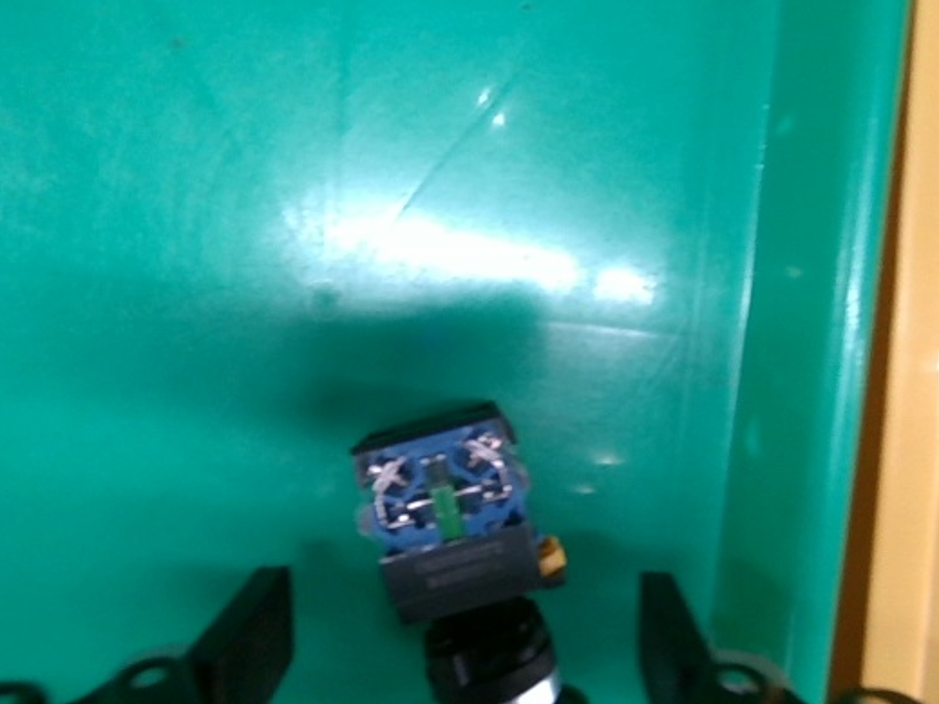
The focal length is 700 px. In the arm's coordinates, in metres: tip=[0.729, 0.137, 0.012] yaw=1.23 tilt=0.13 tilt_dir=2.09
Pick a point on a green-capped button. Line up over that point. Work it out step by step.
Green-capped button: at (458, 567)
Going straight down, the gripper lands at: (470, 597)
Error right in the picture ≈ -0.002 m
Error up in the picture ≈ 0.013 m
Picture right, in the arm's axes = (cos(yaw), sin(yaw)) = (cos(1.23), sin(1.23)) = (0.334, 0.942)
Picture up, in the arm's axes = (-sin(yaw), cos(yaw)) = (-0.942, 0.334)
Move = error right · picture right + error up · picture up = -0.002 · (0.334, 0.942) + 0.013 · (-0.942, 0.334) = (-0.013, 0.002) m
New position = tip + move = (0.729, 0.137) + (-0.013, 0.002) = (0.716, 0.139) m
Length of the move = √((-0.013)² + 0.002²) = 0.013 m
Lined up already (within 0.02 m)? 0.013 < 0.02, so yes
